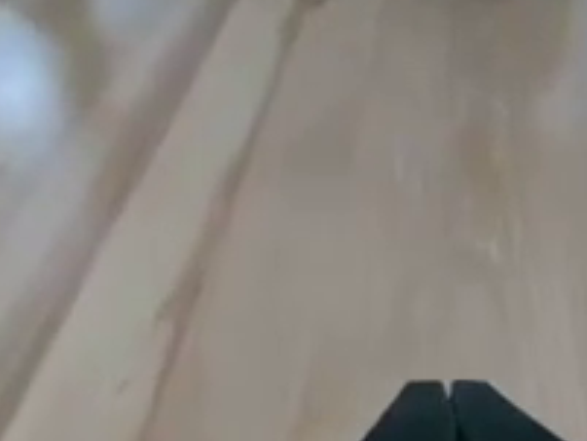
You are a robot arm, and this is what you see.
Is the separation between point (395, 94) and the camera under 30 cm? No.
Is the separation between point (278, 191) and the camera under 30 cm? No.
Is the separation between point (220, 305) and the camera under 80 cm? Yes.
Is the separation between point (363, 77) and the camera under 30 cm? No.
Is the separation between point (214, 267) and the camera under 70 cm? Yes.
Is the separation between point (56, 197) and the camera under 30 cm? No.
